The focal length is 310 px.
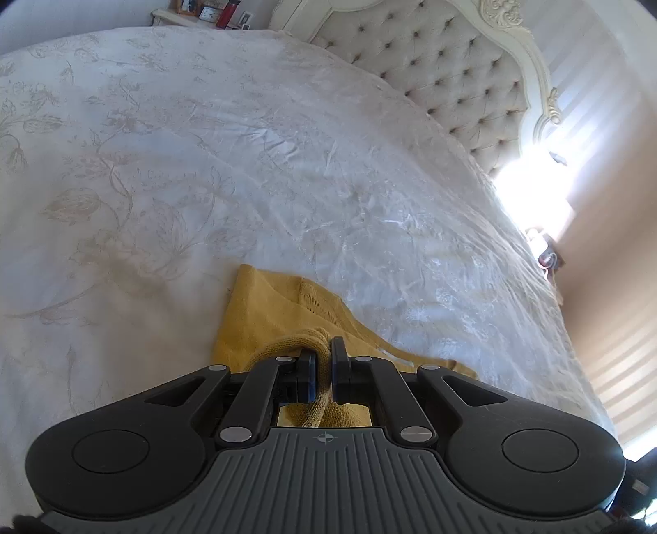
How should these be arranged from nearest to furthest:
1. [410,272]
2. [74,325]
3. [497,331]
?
[74,325], [410,272], [497,331]

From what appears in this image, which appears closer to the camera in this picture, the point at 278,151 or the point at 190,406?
the point at 190,406

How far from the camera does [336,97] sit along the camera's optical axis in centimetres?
95.1

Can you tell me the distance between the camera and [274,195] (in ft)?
1.333

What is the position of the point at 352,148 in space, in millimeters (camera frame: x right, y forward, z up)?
(64, 709, 309)

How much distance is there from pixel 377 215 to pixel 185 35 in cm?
71.6

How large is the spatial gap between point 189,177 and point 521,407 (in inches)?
14.97

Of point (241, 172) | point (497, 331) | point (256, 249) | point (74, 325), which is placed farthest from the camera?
point (497, 331)

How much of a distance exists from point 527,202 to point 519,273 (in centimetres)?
91.1

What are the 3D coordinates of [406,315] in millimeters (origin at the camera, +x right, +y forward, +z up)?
(111, 416, -57)

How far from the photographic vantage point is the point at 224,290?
0.282 m

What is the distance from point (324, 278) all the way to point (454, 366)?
0.763 feet

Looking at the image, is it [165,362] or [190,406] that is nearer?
[190,406]

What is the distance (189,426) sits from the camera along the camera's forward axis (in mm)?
60

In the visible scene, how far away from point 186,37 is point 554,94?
1.725 meters

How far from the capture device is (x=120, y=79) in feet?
1.208

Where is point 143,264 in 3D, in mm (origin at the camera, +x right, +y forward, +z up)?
(-165, 242, 9)

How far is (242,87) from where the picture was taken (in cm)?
58.7

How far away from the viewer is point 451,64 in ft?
3.870

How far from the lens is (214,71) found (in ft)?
1.847

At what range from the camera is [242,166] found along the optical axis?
1.338 feet

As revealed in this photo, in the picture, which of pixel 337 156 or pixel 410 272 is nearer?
pixel 410 272

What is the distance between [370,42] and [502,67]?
69.7cm
